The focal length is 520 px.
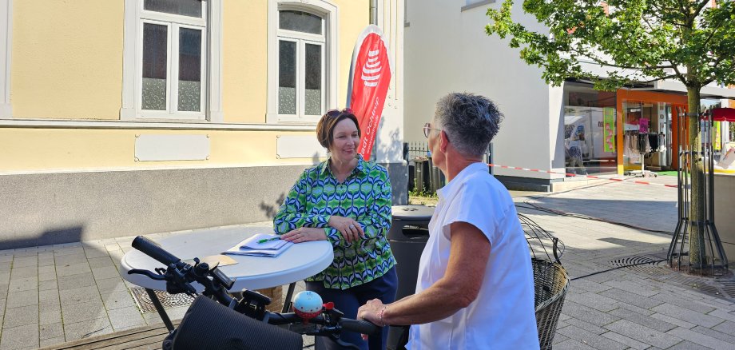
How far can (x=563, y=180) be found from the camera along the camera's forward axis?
15.2 metres

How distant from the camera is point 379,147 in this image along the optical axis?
34.1 feet

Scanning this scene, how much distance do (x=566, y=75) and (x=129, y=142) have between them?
6283mm

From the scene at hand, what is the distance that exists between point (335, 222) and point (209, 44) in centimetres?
675

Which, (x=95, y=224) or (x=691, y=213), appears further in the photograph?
(x=95, y=224)

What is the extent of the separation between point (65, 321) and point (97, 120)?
4.07 metres

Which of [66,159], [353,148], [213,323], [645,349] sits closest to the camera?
[213,323]

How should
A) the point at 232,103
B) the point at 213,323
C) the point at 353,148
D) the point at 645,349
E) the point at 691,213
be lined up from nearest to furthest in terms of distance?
1. the point at 213,323
2. the point at 353,148
3. the point at 645,349
4. the point at 691,213
5. the point at 232,103

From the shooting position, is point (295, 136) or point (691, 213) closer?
point (691, 213)

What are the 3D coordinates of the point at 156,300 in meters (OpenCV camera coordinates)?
(-0.86, 0.51, 2.13)

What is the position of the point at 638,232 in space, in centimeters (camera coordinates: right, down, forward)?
(462, 99, 886)

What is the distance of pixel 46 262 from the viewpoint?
612cm

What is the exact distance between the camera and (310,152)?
31.4 feet

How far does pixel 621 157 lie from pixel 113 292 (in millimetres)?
17025

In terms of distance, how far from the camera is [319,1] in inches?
374

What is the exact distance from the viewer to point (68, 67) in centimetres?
727

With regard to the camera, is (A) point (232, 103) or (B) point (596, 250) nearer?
(B) point (596, 250)

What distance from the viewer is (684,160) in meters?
6.19

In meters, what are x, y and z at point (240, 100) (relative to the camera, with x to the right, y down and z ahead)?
(-2.15, -1.26, 8.76)

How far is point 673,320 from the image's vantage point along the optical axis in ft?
14.8

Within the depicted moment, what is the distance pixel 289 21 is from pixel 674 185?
1327 cm

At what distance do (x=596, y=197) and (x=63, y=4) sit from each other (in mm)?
12412

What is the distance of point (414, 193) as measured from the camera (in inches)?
514
